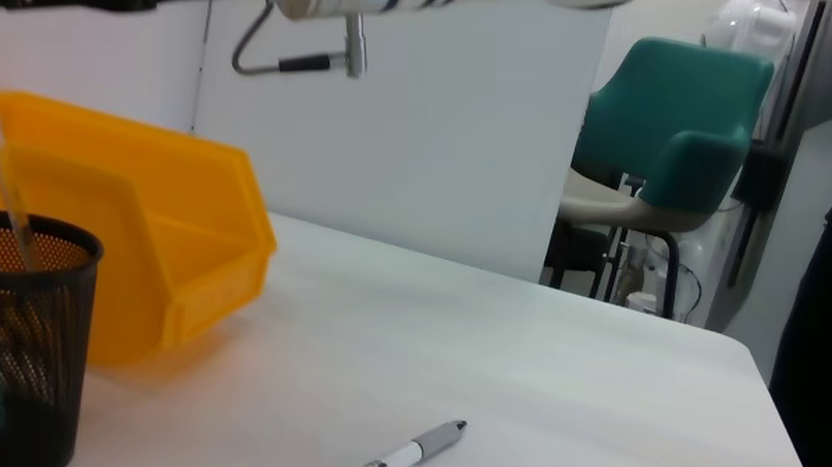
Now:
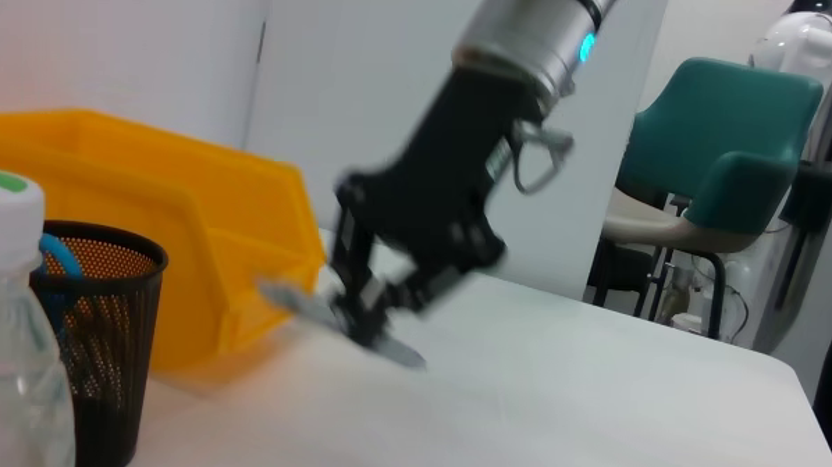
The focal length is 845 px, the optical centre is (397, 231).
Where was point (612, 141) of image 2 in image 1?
[568, 121]
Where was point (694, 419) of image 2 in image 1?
[652, 400]
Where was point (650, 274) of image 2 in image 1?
[605, 254]
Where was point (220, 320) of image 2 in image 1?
[163, 312]
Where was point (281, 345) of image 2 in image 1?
[231, 336]
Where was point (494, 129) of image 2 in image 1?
moved
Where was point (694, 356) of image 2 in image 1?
[651, 337]
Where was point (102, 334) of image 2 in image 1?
[31, 331]
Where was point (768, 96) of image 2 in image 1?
[720, 76]
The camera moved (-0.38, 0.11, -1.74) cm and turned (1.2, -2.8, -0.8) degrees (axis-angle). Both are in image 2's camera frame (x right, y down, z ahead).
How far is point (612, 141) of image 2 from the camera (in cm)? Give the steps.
In image 1: (568, 121)
Lens distortion: small
With the camera's turn undone = (568, 121) rotated by (-1.2, 2.8, 0.8) degrees = (612, 141)
Shift in x = 612 - 612 = 0 px, too small to triangulate
Depth ~ 85.5 cm
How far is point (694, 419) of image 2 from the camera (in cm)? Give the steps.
In image 1: (652, 400)
Lens distortion: small
With the camera's turn undone = (652, 400) rotated by (-1.2, 2.8, 0.8) degrees = (696, 425)
Shift in y = 425 - 419 = 6 px, too small to triangulate
Depth ~ 62.7 cm
